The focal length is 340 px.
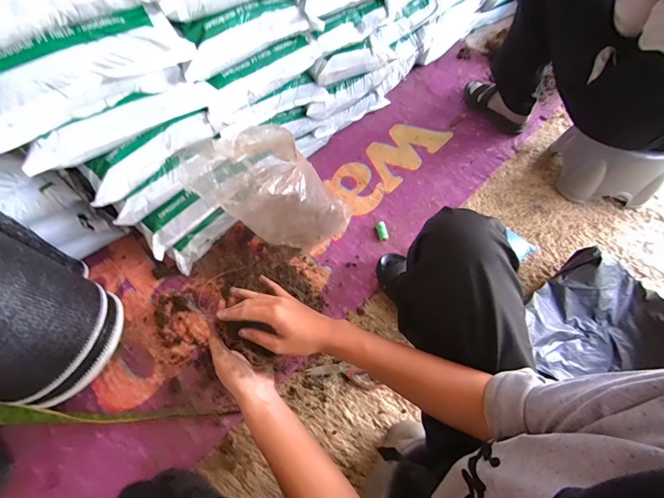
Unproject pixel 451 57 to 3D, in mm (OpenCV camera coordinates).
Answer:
(437, -699, 1235)

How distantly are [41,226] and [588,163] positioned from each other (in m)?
1.35

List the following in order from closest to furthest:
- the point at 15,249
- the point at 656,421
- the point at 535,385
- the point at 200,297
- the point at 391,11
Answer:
1. the point at 656,421
2. the point at 535,385
3. the point at 15,249
4. the point at 200,297
5. the point at 391,11

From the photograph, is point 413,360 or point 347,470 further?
point 347,470

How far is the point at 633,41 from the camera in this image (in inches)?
27.47

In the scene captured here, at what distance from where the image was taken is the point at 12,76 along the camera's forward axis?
49.8cm

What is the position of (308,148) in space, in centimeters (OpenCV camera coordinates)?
(-7.1, -30.5, 103.3)

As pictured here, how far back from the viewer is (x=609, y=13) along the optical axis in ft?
2.46

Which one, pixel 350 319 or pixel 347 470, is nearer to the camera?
pixel 347 470

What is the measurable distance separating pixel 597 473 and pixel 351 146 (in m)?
0.98

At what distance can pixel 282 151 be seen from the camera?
2.351 ft

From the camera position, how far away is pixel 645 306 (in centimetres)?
75.7

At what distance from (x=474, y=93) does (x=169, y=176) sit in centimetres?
96.5

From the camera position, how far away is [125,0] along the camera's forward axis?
1.705ft

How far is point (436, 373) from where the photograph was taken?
397mm

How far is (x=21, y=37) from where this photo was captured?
0.47m

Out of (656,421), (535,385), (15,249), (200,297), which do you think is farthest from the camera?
(200,297)

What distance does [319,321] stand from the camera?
0.43 m

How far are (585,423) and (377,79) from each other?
1.05 meters

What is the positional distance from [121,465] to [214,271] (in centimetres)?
43.8

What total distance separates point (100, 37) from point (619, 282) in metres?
1.12

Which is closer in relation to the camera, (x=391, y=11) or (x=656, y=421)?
(x=656, y=421)

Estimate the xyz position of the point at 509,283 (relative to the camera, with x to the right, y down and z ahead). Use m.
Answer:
(0.204, 0.039, 0.390)
